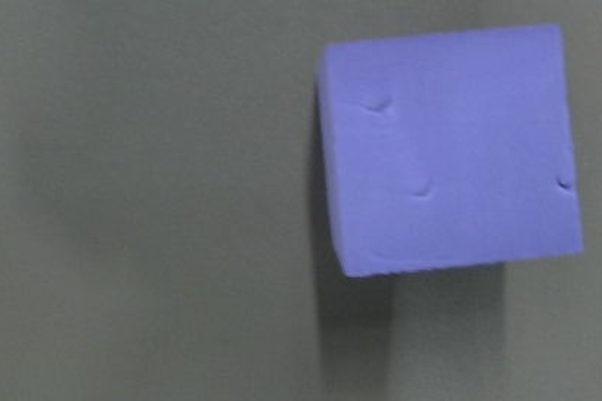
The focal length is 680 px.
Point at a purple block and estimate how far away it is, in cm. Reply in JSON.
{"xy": [446, 126], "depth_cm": 16.6}
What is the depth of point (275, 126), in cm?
22.4
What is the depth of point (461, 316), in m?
0.228
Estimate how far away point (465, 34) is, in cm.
16.6
